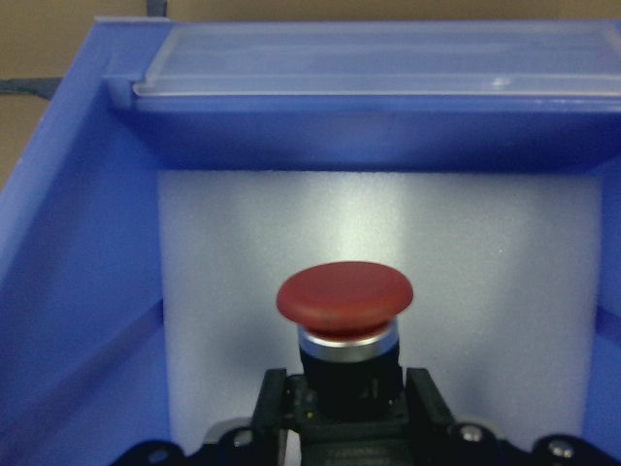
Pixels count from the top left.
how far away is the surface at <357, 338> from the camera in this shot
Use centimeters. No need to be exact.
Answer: Close to 13 centimeters.
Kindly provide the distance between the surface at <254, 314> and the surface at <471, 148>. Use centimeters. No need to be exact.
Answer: approx 11 centimeters
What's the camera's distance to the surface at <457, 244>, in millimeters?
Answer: It's about 186 millimeters away.
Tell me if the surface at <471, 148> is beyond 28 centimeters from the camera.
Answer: no
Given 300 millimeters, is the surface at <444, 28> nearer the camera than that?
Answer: yes
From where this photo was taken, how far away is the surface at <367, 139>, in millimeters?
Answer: Estimated at 160 millimeters.
